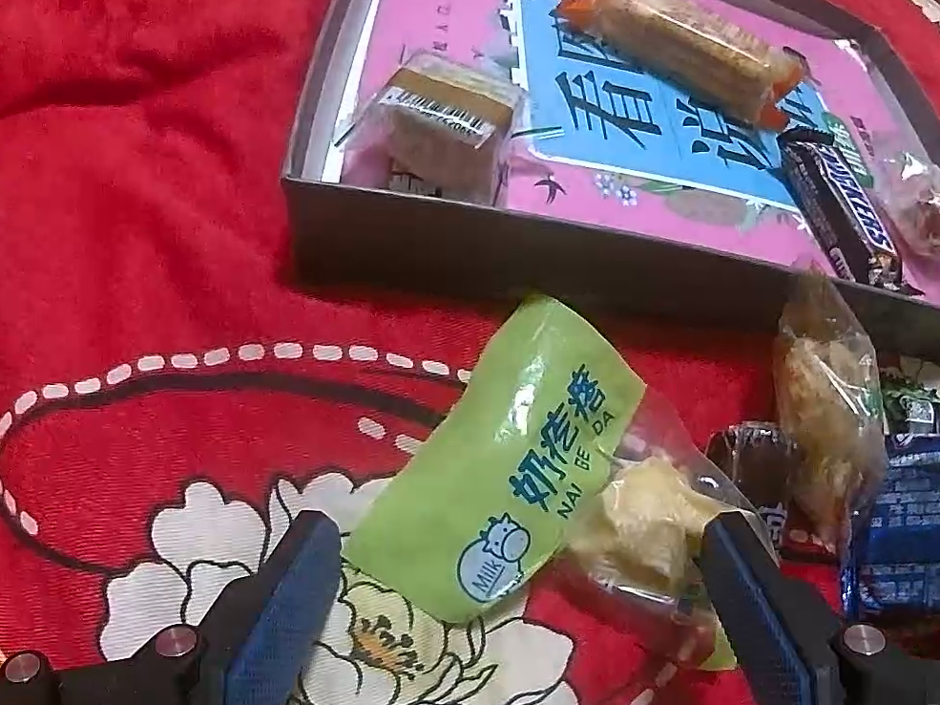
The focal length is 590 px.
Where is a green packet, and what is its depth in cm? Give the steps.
Pixel: (471, 519)
Endpoints: (442, 423), (570, 515)
Span in pixels = sqrt((570 - 442)^2 + (515 - 423)^2) = 158 px
True span ≈ 3.4 cm
Depth = focal length * true span / span in pixels = 590 * 3.4 / 158 = 12.7 cm
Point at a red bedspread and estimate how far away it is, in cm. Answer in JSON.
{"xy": [63, 389], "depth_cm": 10.1}
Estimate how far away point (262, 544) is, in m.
0.107
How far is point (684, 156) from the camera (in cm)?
20.2
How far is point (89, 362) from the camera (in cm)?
10.6
